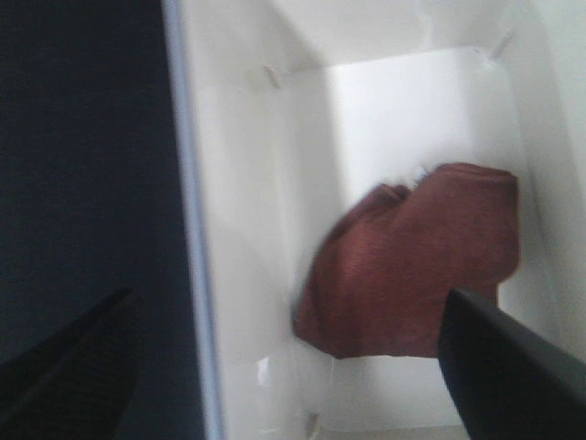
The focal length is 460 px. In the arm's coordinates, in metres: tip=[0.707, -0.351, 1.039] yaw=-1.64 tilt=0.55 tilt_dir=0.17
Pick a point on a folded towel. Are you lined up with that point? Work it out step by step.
Folded towel: pixel (417, 260)
Going straight down, the gripper lands at: (330, 294)
Gap right in the picture ≈ 0.072 m
Gap up in the picture ≈ 0.028 m
Picture right, in the arm's axes = (cos(yaw), sin(yaw)) = (cos(-1.64), sin(-1.64)) = (-0.069, -0.998)
Picture up, in the arm's axes = (-sin(yaw), cos(yaw)) = (0.998, -0.069)
Move = gap right × picture right + gap up × picture up = 0.072 × (-0.069, -0.998) + 0.028 × (0.998, -0.069) = (0.023, -0.074) m
Goal = tip + move = (0.707, -0.351) + (0.023, -0.074) = (0.730, -0.425) m
Length of the move = √(0.023² + (-0.074)²) = 0.077 m
Lined up (within 0.02 m)? 0.077 ≥ 0.02, so no
